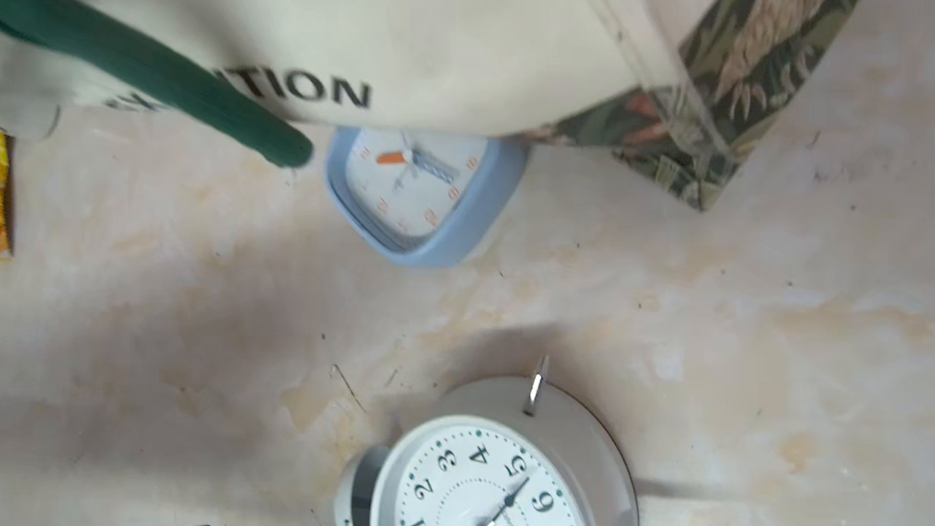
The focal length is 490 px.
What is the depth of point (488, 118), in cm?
16.5
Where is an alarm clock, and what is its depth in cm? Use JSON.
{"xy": [418, 188], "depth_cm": 25.7}
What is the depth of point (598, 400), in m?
0.24
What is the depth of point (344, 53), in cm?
13.7
